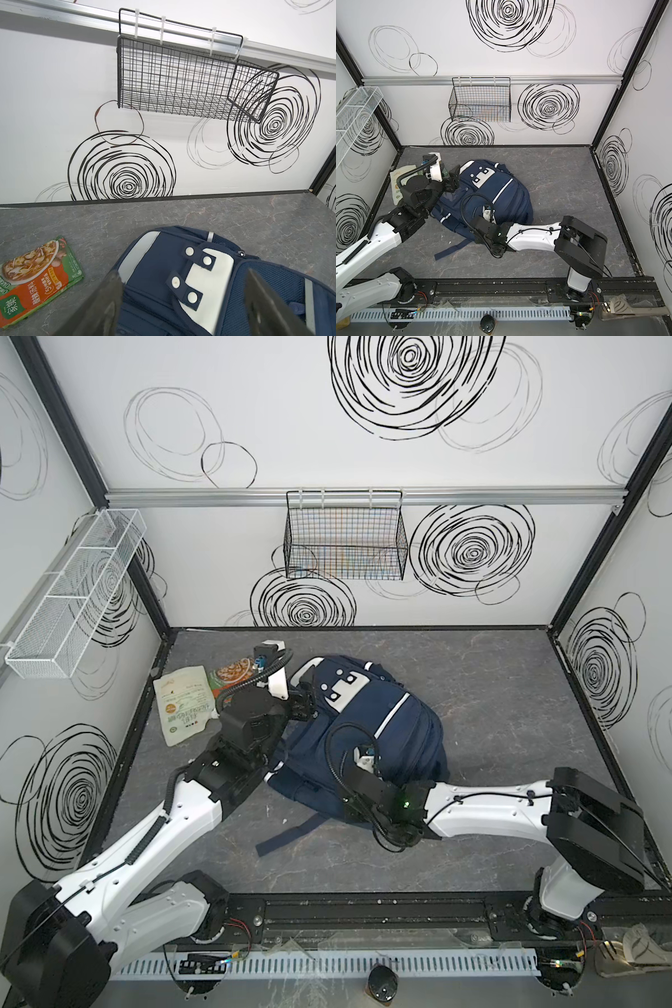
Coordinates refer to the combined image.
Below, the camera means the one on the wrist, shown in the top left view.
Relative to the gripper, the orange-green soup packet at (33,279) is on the left.
